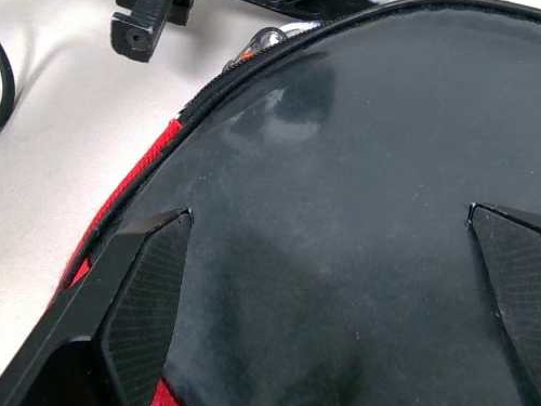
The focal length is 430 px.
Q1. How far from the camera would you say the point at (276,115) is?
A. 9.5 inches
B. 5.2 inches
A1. B.

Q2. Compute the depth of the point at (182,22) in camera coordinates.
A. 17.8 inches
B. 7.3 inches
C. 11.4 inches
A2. B.

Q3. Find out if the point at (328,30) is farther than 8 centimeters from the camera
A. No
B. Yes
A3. B.

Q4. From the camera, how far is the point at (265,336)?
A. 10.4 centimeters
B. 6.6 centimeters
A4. A.

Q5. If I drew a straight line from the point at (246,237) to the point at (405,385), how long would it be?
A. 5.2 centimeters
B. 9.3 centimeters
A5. A.

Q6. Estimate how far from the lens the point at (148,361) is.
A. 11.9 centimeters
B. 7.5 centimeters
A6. B.

